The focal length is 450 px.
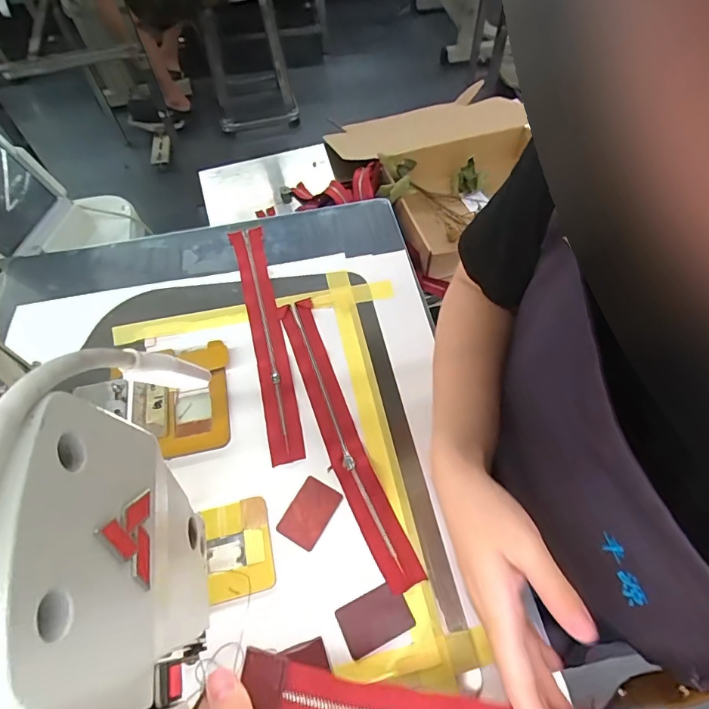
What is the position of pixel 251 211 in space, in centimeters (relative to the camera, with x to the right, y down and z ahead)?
(-26.2, -36.4, 114.9)

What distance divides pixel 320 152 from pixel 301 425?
804 millimetres

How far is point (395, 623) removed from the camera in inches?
13.27

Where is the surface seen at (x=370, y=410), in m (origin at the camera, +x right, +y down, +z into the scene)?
(0.015, 0.053, 0.424)

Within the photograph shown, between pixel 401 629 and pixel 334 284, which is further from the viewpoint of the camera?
pixel 334 284

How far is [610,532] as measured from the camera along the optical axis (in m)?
0.27

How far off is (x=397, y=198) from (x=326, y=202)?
15.9cm

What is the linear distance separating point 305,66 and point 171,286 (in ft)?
8.15

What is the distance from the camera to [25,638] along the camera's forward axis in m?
0.12

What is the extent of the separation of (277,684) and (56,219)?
2.485ft

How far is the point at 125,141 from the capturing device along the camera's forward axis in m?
2.42

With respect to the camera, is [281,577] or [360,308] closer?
[281,577]

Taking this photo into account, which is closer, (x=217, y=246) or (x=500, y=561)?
(x=500, y=561)

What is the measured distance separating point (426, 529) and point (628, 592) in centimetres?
15.4

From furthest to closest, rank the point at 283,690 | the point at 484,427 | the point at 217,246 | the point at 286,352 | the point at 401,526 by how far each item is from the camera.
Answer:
1. the point at 217,246
2. the point at 286,352
3. the point at 401,526
4. the point at 484,427
5. the point at 283,690

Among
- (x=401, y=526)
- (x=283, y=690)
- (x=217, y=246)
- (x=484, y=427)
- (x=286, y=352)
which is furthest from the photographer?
(x=217, y=246)

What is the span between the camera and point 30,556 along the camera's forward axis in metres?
0.13

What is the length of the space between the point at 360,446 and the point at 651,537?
0.23 meters

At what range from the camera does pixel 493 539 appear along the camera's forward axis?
0.887ft

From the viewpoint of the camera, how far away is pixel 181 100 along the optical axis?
2351 mm

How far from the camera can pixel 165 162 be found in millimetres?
2171

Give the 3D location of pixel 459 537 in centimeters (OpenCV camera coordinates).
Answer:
(6.4, 11.1, 27.6)

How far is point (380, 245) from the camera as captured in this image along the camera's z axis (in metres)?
0.53
